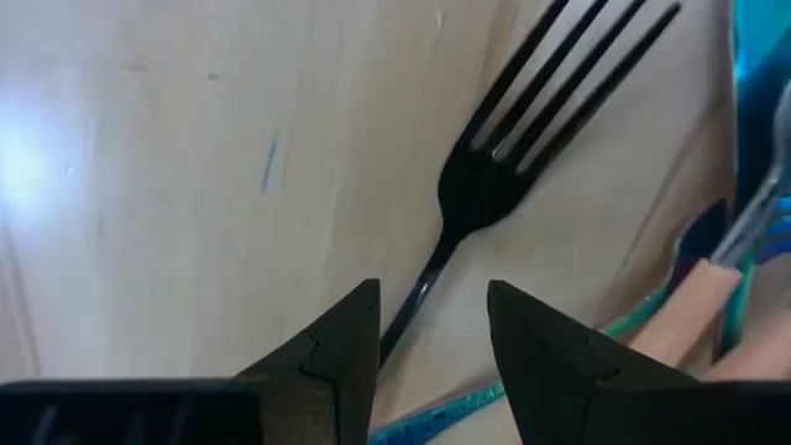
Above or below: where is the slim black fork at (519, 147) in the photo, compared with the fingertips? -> above
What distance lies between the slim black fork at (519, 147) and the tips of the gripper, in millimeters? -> 47 millimeters
